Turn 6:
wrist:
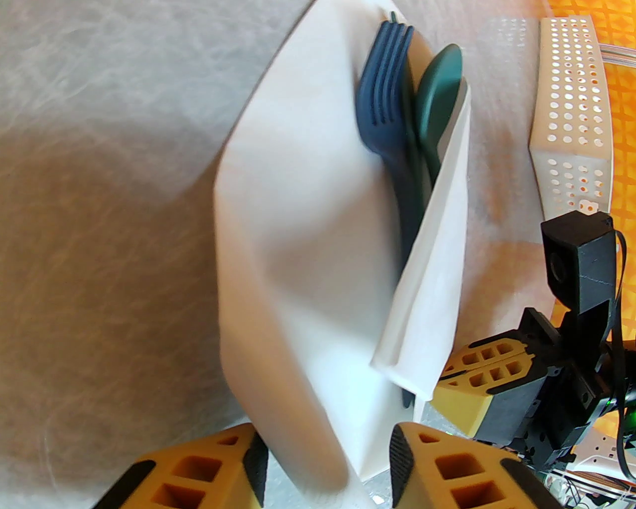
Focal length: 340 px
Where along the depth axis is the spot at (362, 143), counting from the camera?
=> About 108 mm.
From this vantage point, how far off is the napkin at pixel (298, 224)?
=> About 98 mm.
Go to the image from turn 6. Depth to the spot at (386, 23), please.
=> About 97 mm.
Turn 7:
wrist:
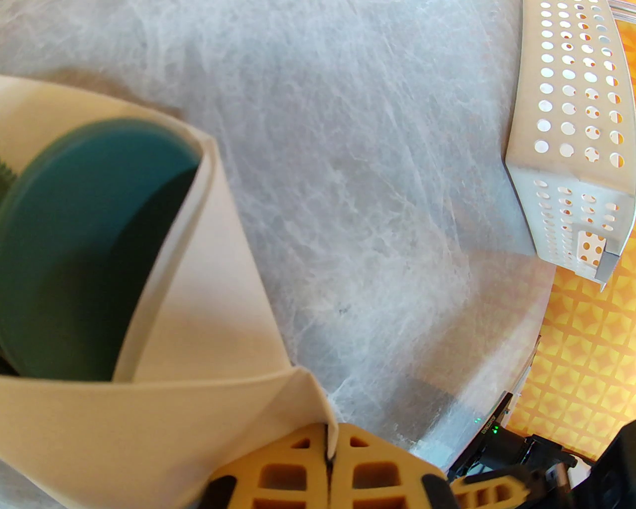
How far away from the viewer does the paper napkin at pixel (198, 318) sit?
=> About 54 mm.
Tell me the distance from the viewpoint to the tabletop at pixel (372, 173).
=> About 91 mm.
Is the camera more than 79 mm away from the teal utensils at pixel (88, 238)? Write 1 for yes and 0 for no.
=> 0
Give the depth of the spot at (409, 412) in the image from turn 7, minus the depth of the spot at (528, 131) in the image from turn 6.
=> -80 mm.
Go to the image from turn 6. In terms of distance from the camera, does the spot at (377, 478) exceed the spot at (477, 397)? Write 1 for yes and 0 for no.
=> 1
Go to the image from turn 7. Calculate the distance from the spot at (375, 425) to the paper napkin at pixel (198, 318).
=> About 113 mm.
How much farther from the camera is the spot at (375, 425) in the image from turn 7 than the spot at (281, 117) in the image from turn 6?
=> 47 mm.
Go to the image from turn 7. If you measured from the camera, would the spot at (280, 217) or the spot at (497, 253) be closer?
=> The spot at (280, 217).
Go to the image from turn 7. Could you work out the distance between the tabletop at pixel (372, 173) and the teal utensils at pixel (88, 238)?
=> About 73 mm.
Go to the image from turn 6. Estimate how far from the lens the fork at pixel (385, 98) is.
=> About 103 mm.
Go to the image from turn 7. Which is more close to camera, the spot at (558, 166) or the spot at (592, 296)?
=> The spot at (558, 166).
